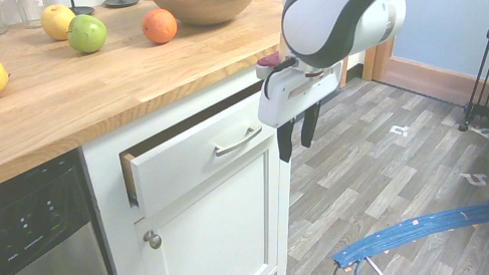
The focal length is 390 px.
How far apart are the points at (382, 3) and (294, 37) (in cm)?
11.4
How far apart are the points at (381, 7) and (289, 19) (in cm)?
11.0
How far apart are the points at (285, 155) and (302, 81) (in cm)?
14.3
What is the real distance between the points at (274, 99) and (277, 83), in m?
0.024
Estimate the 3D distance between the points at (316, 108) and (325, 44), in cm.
26.4
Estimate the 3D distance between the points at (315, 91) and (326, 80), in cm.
3.5
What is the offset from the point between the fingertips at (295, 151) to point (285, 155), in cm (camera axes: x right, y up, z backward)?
-2.1, -0.4, 2.9
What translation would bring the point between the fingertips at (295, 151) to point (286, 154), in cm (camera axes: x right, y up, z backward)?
-1.9, -0.1, 3.2
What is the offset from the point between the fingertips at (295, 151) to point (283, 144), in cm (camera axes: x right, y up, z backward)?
-2.5, 1.7, 4.1
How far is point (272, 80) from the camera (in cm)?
56.6
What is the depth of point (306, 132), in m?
0.709
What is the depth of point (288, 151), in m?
0.666
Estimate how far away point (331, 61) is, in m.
0.457
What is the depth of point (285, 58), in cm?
59.8
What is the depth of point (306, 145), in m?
0.718
